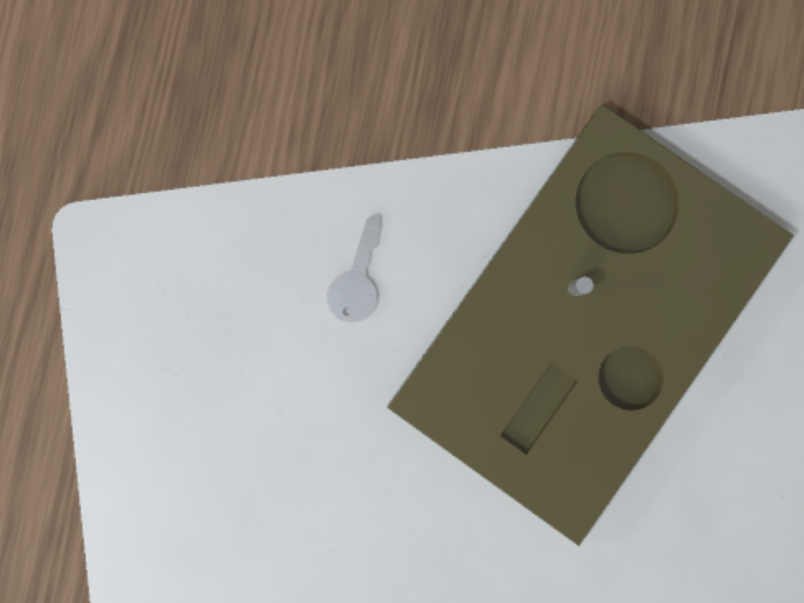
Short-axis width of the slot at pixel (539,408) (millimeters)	14 mm
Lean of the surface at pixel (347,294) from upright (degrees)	90°
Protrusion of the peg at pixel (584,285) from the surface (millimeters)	19 mm
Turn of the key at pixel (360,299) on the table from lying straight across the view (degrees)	64°
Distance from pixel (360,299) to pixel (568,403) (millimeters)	103 mm
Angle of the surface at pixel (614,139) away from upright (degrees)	90°
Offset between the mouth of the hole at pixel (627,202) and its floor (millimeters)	8 mm
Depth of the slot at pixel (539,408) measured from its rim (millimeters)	5 mm
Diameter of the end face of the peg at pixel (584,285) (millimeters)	7 mm
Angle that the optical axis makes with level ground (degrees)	87°
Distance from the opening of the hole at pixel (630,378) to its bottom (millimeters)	10 mm
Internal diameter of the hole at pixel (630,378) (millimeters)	28 mm
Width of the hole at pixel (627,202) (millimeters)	46 mm
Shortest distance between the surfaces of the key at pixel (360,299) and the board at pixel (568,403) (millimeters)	30 mm
